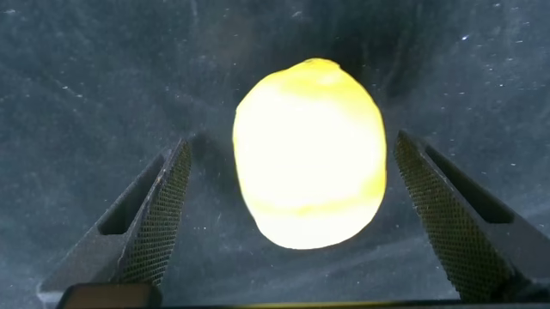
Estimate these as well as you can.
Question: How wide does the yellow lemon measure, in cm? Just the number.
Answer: 5.6

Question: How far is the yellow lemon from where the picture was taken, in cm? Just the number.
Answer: 9.3

